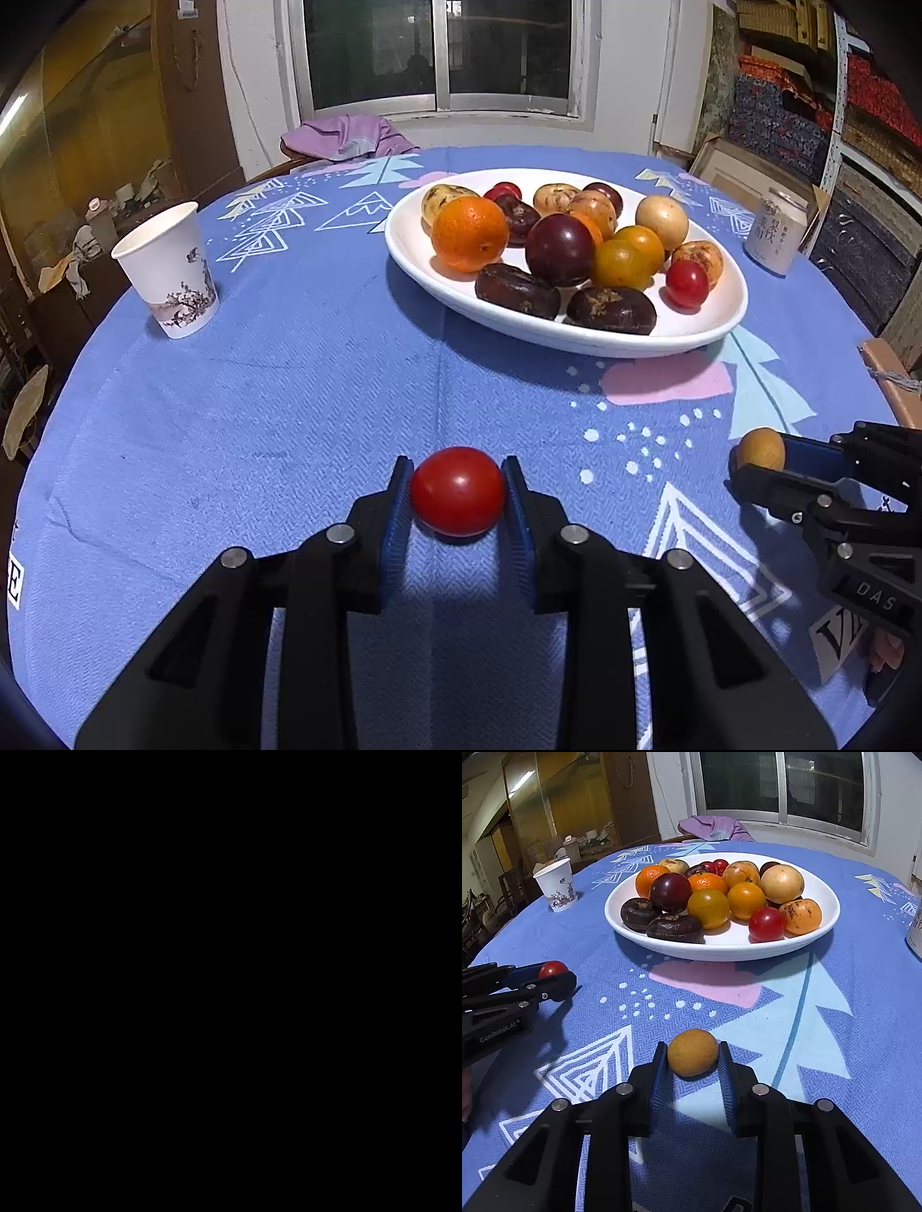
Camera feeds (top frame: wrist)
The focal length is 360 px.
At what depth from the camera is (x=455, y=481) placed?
0.337 feet

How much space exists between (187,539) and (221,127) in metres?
1.386

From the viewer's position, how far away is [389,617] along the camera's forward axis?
100 mm

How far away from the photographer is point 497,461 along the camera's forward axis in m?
0.141

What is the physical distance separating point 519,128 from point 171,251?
4.370 ft

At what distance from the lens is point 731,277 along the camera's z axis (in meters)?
0.183

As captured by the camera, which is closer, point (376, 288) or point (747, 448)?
point (747, 448)

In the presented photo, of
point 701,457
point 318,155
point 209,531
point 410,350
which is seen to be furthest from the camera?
point 318,155

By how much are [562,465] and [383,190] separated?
0.351 metres

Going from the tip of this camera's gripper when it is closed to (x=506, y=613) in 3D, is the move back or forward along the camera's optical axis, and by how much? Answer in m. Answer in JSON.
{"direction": "back", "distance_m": 0.030}

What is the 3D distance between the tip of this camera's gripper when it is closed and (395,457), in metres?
0.028

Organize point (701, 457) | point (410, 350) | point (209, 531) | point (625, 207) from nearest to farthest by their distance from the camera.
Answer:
point (209, 531), point (701, 457), point (410, 350), point (625, 207)

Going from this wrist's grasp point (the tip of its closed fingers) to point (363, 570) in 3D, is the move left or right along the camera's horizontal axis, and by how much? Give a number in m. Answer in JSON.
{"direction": "left", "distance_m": 0.021}

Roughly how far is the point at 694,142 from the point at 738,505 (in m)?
1.686

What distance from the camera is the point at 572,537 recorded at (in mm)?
76

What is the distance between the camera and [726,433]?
14.3 cm

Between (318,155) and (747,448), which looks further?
(318,155)

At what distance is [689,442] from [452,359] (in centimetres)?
12.6

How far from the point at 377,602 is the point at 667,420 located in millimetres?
150

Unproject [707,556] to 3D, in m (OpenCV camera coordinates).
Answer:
(0.103, 0.072, 0.105)

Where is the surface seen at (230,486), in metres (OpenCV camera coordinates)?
(-0.101, 0.048, 0.130)

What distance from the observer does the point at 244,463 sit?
138 mm

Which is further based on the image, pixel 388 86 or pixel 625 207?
pixel 388 86

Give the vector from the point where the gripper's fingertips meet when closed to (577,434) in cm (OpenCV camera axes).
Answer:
(5.4, -1.1, 1.7)

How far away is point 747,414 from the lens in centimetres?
14.9

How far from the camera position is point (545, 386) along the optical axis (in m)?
0.166

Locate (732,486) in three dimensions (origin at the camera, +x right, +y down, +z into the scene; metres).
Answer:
(0.130, 0.050, 0.123)
